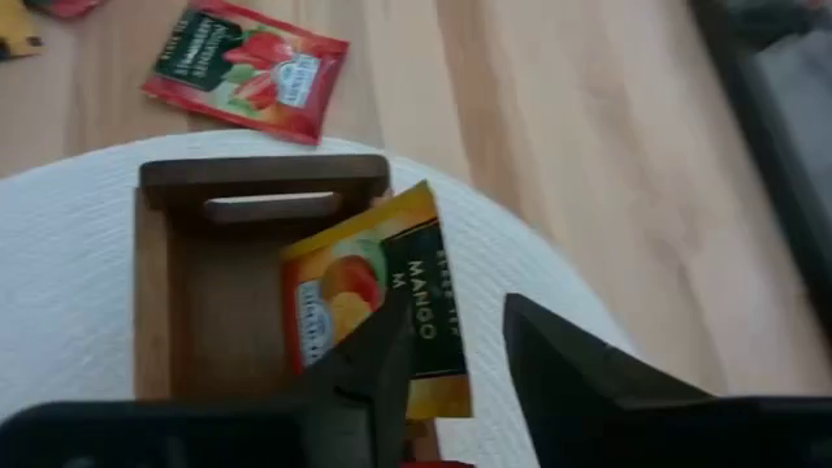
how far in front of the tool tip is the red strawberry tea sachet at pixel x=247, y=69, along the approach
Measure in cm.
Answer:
approximately 11.2 centimetres
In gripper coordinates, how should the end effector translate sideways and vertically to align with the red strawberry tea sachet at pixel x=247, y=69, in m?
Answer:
left 0.089 metres and up 0.059 metres
